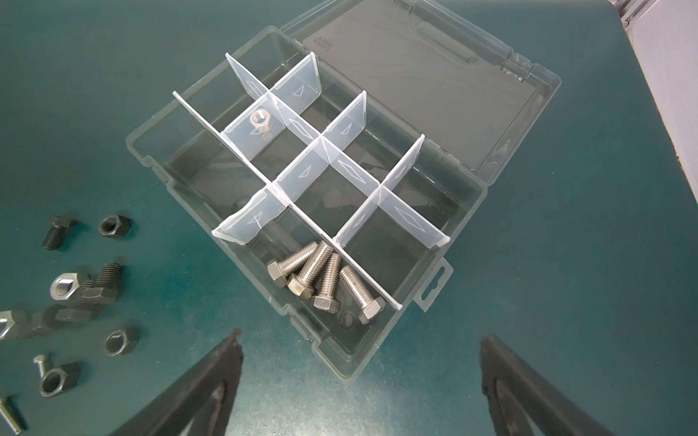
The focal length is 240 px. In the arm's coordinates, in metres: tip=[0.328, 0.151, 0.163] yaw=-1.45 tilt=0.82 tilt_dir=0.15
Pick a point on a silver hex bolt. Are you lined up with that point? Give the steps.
Silver hex bolt: pixel (372, 305)
Spot straight below the gripper: (361, 325)
Error right in the picture ≈ 0.011 m
Error up in the picture ≈ 0.018 m
Picture right, in the arm's axes = (cos(yaw), sin(yaw)) = (cos(-1.45), sin(-1.45)) = (0.121, -0.993)
Picture up, in the arm's axes = (-sin(yaw), cos(yaw)) = (0.993, 0.121)
Move = error right × picture right + error up × picture up = 0.011 × (0.121, -0.993) + 0.018 × (0.993, 0.121) = (0.019, -0.009) m
New position = tip + move = (0.328, 0.151) + (0.019, -0.009) = (0.347, 0.142) m
Distance to move = √(0.019² + (-0.009)²) = 0.021 m
Lined up (within 0.02 m)? 0.021 ≥ 0.02, so no
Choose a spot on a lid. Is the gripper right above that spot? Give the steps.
Lid: pixel (444, 75)
Spot straight below the gripper: (361, 325)
Error right in the picture ≈ 0.117 m
Error up in the picture ≈ 0.288 m
Picture right, in the arm's axes = (cos(yaw), sin(yaw)) = (cos(-1.45), sin(-1.45)) = (0.121, -0.993)
Picture up, in the arm's axes = (-sin(yaw), cos(yaw)) = (0.993, 0.121)
Move = error right × picture right + error up × picture up = 0.117 × (0.121, -0.993) + 0.288 × (0.993, 0.121) = (0.300, -0.081) m
New position = tip + move = (0.328, 0.151) + (0.300, -0.081) = (0.628, 0.070) m
Distance to move = √(0.300² + (-0.081)²) = 0.311 m
Lined up (within 0.02 m)? 0.311 ≥ 0.02, so no
